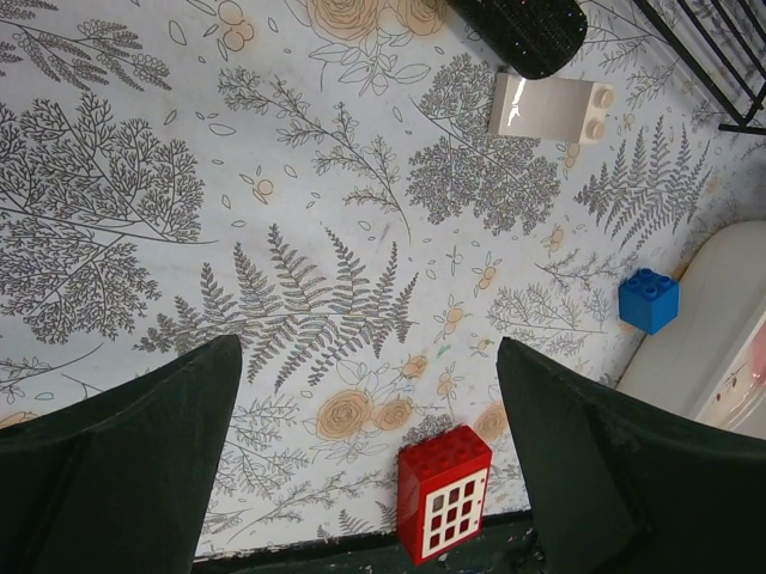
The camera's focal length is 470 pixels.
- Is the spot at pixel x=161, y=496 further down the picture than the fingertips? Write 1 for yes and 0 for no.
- 1.
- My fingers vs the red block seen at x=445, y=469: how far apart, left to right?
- 5.3 centimetres right, approximately.
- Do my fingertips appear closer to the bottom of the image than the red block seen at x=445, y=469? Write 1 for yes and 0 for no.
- 0.
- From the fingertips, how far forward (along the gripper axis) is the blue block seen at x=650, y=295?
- Still 15.4 centimetres.
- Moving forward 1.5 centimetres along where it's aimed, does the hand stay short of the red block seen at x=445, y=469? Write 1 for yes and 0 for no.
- 1
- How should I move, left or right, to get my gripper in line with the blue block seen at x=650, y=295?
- Going by the photo, right.
